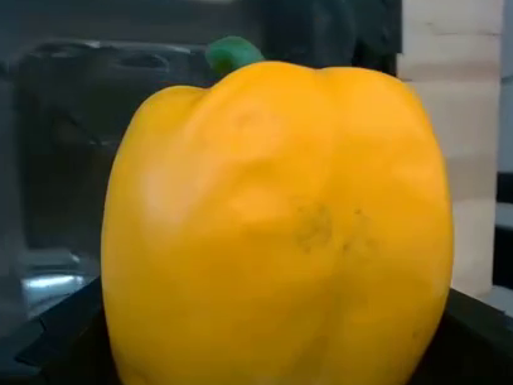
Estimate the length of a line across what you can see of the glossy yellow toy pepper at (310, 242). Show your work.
Physical size ≈ 6.6 cm
Edge pixels: (102, 242), (451, 242)
Apparent size = 451 - 102 = 349 px
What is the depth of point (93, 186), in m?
0.207
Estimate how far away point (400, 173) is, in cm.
7.3
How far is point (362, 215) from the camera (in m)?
0.071
